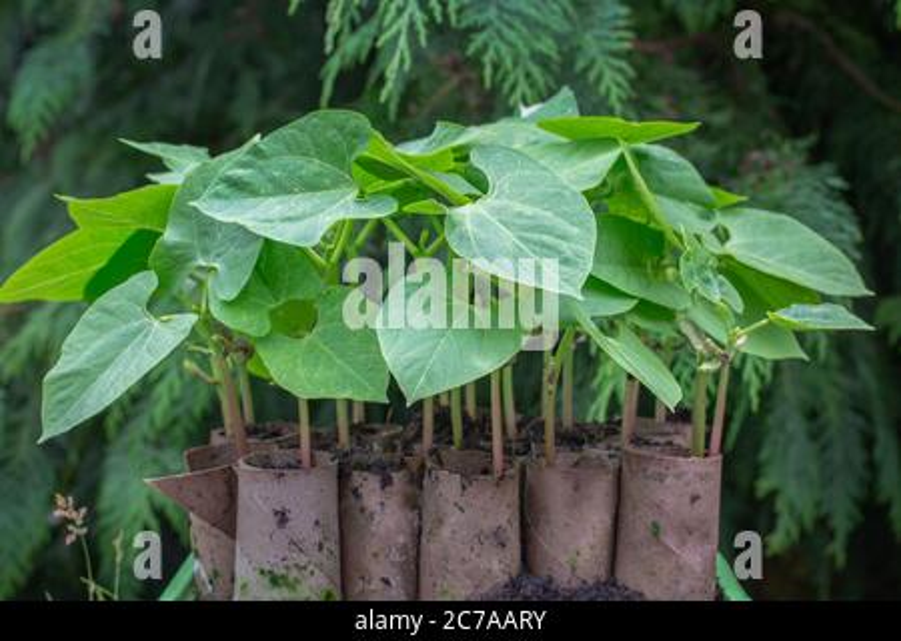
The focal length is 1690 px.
Is the cardboard tube at pixel (667, 523) more than 6 centimeters in width?

No.

I'd like to know the distance between the green leaf underside at pixel (297, 181) and the brown cardboard pot at pixel (207, 515). I need it in cm. Just the number.

16

Quick check: how far is the cardboard tube at pixel (667, 523) from the green plant stem at pixel (553, 395) (cm)? Just the number.

7

